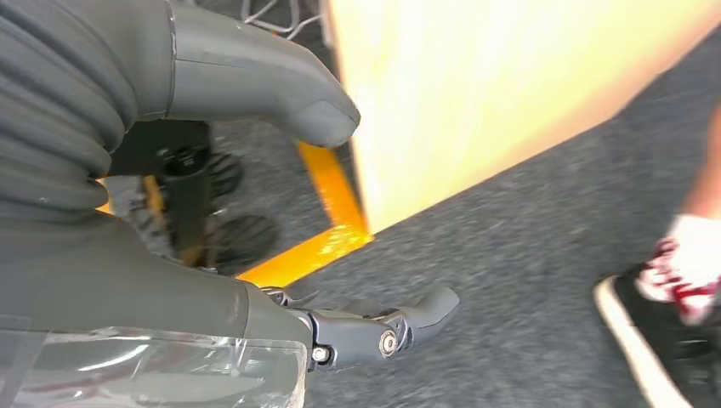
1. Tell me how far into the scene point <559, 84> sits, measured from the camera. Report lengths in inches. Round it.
19 inches
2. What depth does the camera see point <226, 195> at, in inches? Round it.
31 inches
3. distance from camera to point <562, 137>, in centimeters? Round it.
74 centimeters
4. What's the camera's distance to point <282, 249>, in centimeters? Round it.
74 centimeters
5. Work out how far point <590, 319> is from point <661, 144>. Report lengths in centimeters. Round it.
41 centimeters
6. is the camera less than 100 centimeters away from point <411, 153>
yes
